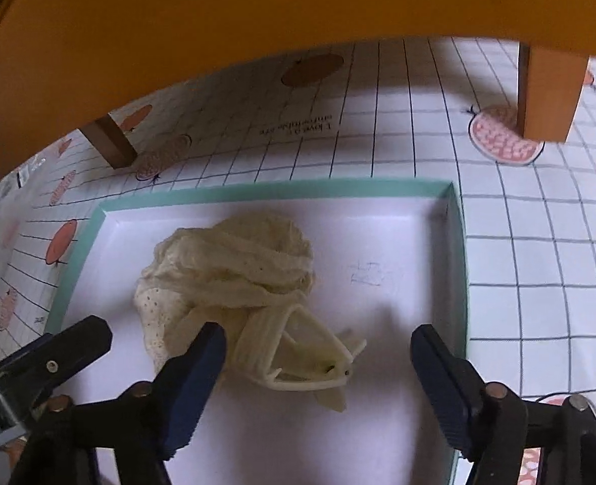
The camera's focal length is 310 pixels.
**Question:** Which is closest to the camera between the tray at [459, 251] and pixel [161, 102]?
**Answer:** The tray at [459, 251].

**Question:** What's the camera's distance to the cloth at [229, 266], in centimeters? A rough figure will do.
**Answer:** 14 centimeters.

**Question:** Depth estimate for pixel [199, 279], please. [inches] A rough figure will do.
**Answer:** 6 inches.

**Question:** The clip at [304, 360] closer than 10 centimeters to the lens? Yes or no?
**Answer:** No.

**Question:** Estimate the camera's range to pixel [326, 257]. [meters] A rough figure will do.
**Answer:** 0.18 meters.

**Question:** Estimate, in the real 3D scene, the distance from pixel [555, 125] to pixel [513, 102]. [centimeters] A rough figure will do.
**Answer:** 6 centimeters.

